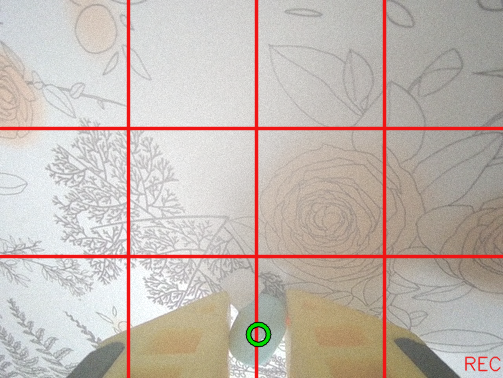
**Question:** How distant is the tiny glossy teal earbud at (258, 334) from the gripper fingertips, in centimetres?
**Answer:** 1.0

